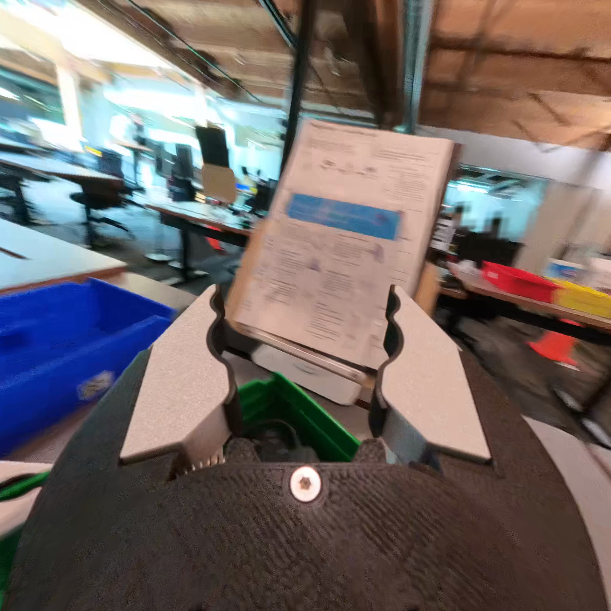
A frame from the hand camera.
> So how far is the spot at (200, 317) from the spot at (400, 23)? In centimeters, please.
437.3 cm
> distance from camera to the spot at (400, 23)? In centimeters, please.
288.6 cm
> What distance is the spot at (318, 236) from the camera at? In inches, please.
18.4 in
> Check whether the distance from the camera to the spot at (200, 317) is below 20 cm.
yep
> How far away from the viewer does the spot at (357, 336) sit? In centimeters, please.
42.7 cm
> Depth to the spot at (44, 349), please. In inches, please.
18.0 in
